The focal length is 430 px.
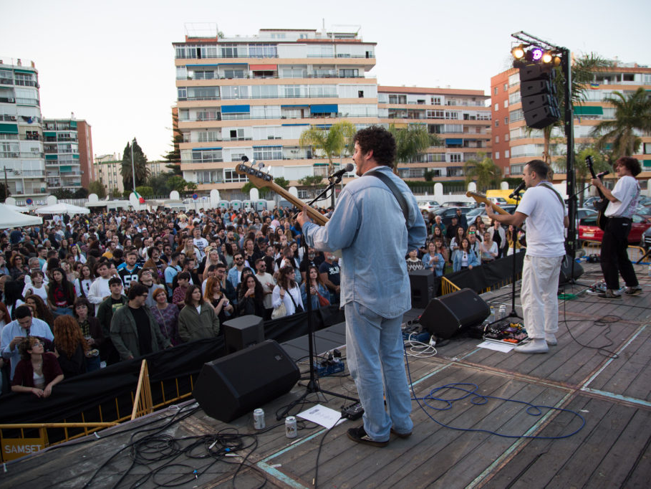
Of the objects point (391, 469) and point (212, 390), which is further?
point (212, 390)

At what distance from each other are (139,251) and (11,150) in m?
69.3

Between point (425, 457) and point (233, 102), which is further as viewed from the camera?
point (233, 102)

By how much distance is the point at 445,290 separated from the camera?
25.9ft

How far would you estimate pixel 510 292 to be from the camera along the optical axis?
23.8 ft

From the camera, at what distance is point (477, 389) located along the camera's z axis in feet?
11.6

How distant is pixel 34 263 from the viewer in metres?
7.85

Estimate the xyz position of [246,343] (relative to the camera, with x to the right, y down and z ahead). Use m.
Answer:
(-0.75, 0.93, 4.08)

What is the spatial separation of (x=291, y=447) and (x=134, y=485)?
985 millimetres

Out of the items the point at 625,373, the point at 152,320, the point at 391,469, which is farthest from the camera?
the point at 152,320

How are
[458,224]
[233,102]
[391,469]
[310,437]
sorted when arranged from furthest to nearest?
1. [233,102]
2. [458,224]
3. [310,437]
4. [391,469]

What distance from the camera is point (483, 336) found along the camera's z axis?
4.80 metres

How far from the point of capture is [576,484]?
7.61 ft

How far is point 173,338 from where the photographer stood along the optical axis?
231 inches

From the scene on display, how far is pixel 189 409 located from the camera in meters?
3.71

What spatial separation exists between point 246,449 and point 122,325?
2.99 meters

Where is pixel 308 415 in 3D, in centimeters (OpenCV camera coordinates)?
(-13, 132, 332)

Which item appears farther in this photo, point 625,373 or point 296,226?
point 296,226

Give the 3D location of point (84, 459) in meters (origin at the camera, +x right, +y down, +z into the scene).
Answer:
(-1.69, 1.51, 3.05)

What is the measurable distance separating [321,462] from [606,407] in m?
2.15

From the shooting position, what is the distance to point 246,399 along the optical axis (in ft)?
10.7

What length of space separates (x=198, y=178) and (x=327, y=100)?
1712 cm

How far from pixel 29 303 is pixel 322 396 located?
431 centimetres
